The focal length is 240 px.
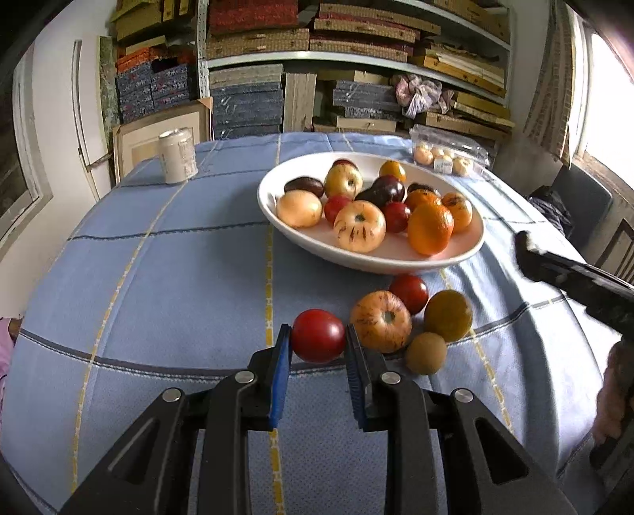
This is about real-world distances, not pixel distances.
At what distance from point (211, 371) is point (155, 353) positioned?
5.0 centimetres

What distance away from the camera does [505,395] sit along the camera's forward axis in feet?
0.41

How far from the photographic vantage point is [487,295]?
194 mm

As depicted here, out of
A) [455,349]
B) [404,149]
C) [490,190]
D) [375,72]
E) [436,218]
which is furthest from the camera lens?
[375,72]

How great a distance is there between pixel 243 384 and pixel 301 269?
14.2cm

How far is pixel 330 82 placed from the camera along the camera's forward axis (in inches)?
41.50

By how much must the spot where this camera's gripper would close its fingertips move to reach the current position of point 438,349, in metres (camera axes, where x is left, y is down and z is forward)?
(-0.076, 0.016, 0.005)

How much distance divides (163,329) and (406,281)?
0.616ft

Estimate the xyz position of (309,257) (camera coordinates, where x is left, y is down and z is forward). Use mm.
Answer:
(8, -11, 220)

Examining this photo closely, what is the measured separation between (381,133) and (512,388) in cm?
140.0

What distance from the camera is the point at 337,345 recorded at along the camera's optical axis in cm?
11.0

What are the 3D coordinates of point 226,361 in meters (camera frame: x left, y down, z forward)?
(0.061, 0.061, 0.145)

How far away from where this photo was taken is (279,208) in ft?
0.71

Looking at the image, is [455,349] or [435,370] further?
[455,349]

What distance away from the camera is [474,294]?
195 mm

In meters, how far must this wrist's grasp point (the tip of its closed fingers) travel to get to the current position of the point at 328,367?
0.03

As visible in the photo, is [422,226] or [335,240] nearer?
[422,226]

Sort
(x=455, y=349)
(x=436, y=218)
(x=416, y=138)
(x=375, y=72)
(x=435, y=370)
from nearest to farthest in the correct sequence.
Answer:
1. (x=435, y=370)
2. (x=455, y=349)
3. (x=436, y=218)
4. (x=416, y=138)
5. (x=375, y=72)

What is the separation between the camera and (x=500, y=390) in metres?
0.13

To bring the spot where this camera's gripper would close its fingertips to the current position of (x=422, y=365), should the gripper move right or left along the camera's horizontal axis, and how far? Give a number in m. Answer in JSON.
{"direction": "right", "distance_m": 0.065}

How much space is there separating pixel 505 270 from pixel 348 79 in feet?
4.25

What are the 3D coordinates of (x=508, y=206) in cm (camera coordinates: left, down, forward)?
(-35.9, -12.0, 34.7)

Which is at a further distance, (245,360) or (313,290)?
(313,290)

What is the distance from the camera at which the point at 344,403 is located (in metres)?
0.13

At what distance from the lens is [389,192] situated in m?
0.23

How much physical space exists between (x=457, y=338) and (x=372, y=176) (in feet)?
0.88

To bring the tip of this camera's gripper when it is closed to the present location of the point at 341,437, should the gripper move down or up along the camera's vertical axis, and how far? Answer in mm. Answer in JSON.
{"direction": "down", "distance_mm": 60}
